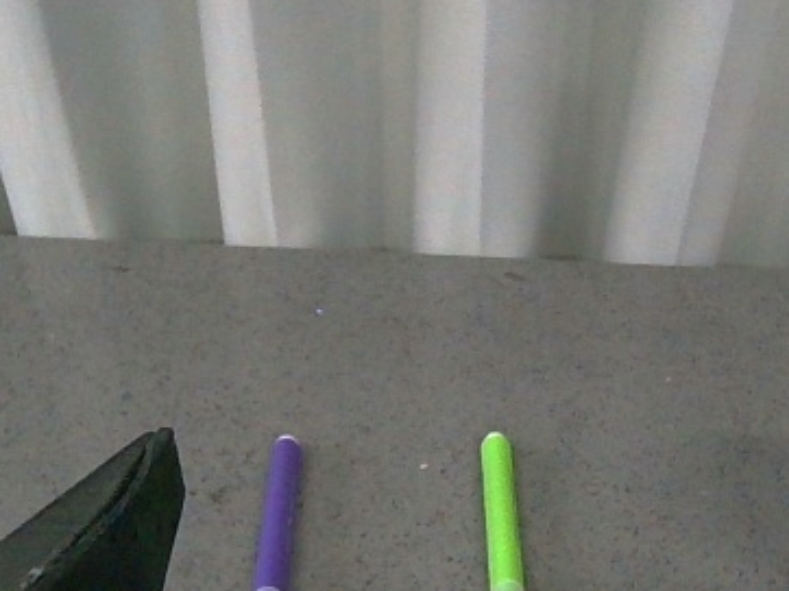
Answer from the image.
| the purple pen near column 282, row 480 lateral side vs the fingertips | left |
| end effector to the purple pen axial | 25.2 cm |
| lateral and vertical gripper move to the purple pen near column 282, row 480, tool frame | left 9.0 cm; down 23.4 cm |
